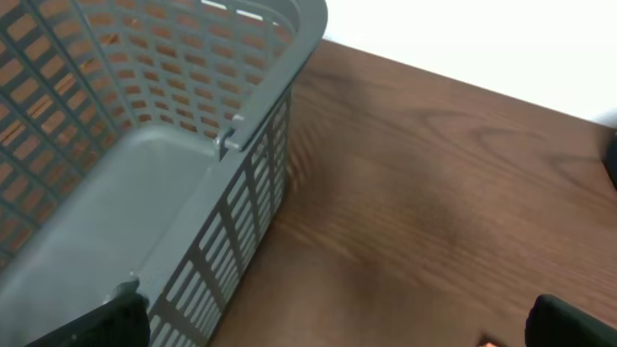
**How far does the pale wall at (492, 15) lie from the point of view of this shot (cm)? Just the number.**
54

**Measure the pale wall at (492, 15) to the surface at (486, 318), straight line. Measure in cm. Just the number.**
40

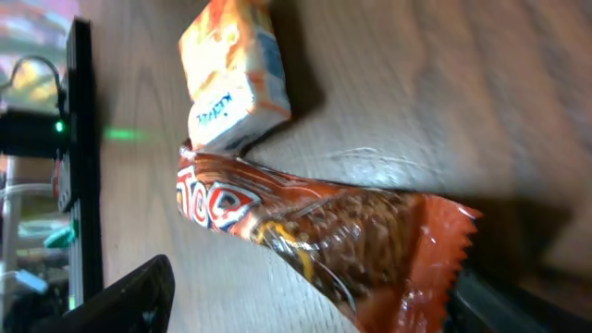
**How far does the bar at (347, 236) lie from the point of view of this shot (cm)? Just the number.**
9

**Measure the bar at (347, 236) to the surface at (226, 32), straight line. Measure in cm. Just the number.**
11

